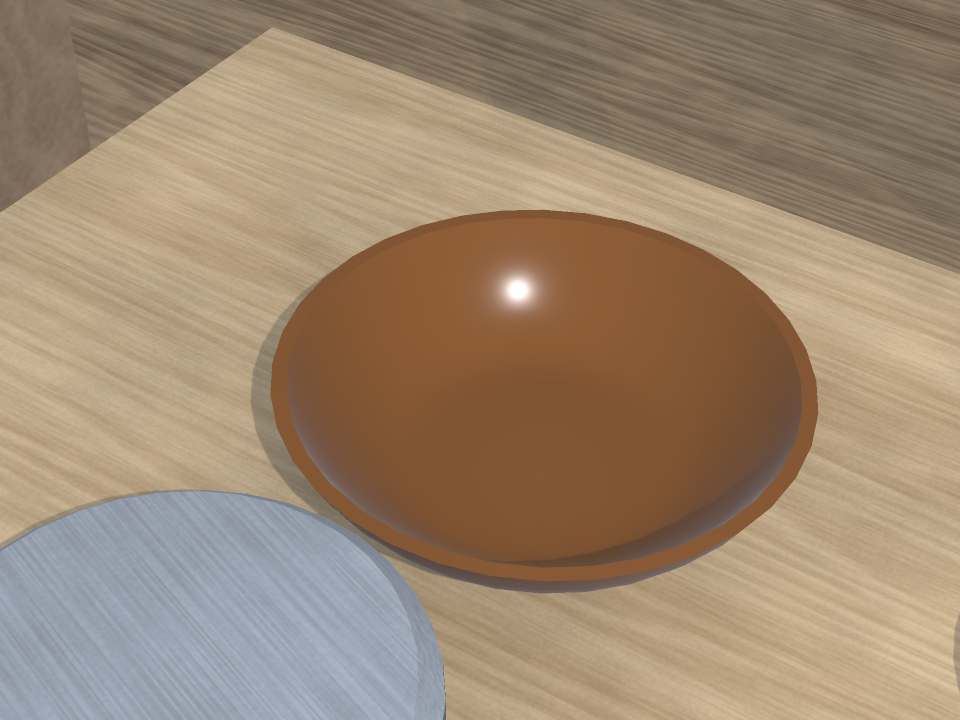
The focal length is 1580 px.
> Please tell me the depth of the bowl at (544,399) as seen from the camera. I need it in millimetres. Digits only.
328
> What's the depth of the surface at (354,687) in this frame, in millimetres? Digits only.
235
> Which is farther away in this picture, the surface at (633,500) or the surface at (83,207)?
surface at (83,207)
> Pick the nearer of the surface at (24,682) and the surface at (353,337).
surface at (24,682)
